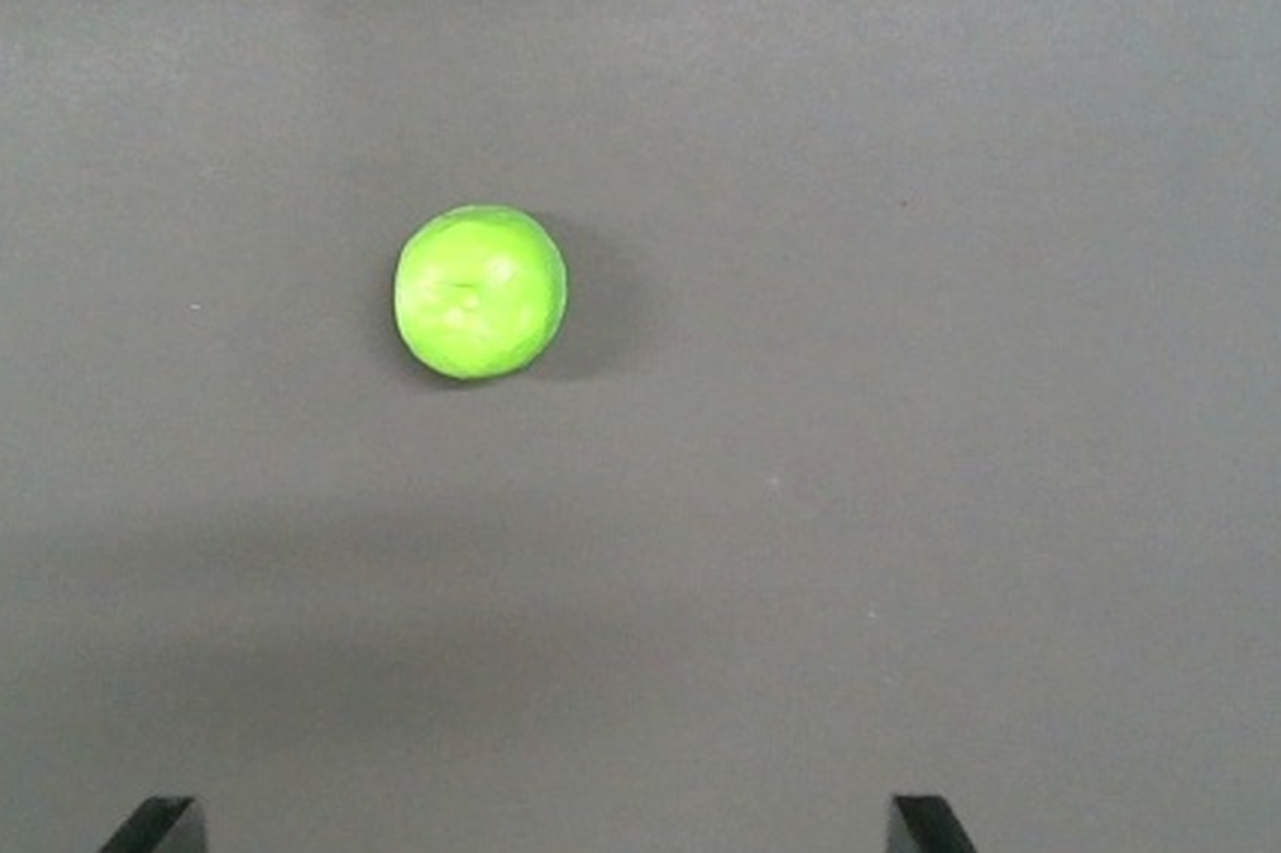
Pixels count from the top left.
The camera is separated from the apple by 0.48 meters.
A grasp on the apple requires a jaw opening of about 0.08 meters.
